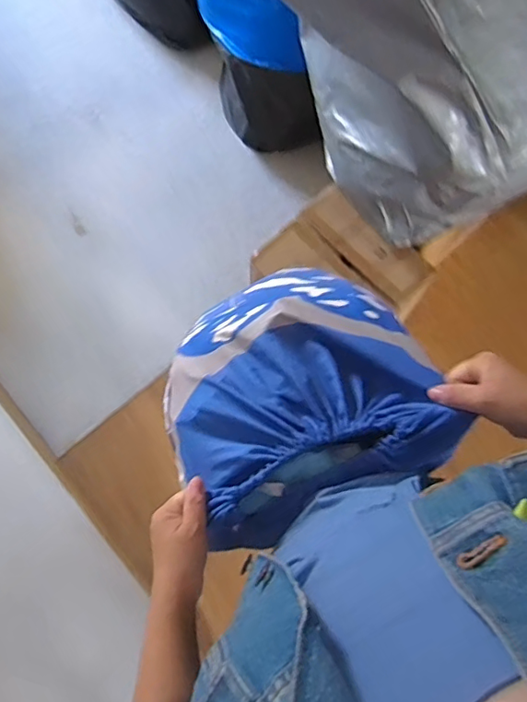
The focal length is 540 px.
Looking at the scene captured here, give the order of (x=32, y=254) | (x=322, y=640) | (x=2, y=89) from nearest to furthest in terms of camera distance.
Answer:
1. (x=322, y=640)
2. (x=32, y=254)
3. (x=2, y=89)

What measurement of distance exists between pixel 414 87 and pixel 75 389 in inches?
45.79

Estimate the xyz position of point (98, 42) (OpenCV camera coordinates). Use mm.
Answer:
(-584, -1088, 1895)

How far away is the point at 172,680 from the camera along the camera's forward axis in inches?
18.43

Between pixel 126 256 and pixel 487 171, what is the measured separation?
1.11m

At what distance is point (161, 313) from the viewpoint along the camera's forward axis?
1.64 meters

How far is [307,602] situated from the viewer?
26.5cm

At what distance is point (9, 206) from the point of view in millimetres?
1736

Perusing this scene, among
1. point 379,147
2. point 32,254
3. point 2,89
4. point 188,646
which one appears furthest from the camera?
point 2,89

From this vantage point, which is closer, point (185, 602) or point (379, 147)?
point (185, 602)

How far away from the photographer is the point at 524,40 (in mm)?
850

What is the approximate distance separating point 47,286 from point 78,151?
0.51 m

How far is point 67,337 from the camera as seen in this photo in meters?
1.57

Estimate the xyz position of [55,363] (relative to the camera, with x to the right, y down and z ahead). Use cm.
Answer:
(-59.8, 3.6, 154.4)

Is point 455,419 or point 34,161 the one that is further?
point 34,161

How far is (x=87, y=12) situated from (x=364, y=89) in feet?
4.59

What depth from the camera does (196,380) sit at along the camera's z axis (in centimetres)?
61.6

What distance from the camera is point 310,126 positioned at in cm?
158.4

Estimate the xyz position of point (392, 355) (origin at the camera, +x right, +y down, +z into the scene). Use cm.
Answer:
(13.7, 0.4, 56.6)

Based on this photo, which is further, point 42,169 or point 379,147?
point 42,169

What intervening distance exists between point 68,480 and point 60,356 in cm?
35.8

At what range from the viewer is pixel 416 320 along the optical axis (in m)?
1.62

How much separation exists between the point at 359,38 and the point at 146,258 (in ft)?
3.41
